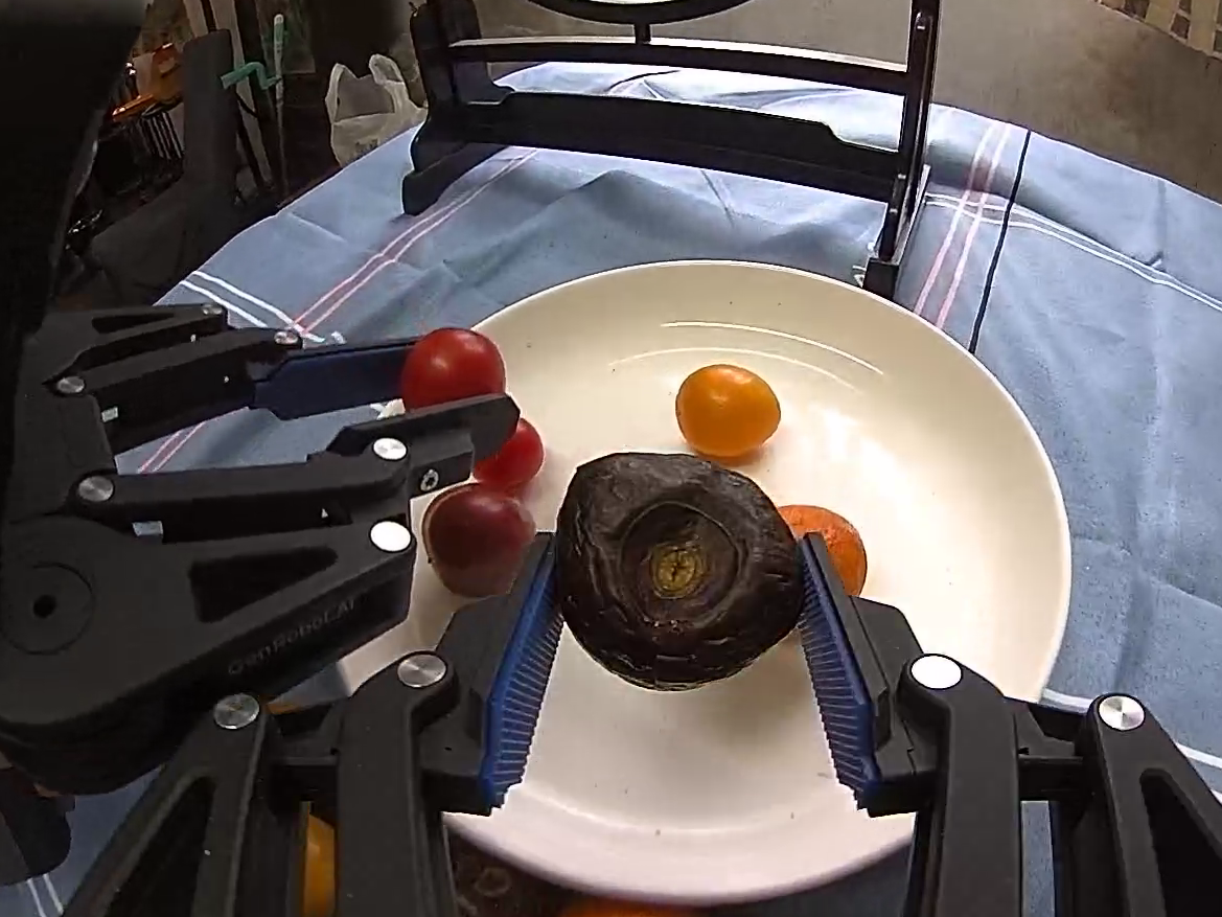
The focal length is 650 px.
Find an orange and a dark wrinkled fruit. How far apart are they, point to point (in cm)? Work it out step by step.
Orange: at (727, 408), depth ≈ 23.5 cm
Dark wrinkled fruit: at (679, 582), depth ≈ 10.6 cm
Difference across the image ≈ 3.1 cm
Depth difference = 23.5 - 10.6 = 12.9 cm
Total distance = sqrt(difference across the image^2 + depth difference^2) = sqrt(3.1^2 + 12.9^2) = 13.3 cm
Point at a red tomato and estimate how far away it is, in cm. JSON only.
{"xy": [447, 366], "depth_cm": 16.2}
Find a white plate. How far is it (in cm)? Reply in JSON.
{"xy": [697, 796], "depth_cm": 15.9}
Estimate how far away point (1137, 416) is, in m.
0.257
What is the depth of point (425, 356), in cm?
16.3
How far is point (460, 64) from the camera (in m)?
0.430
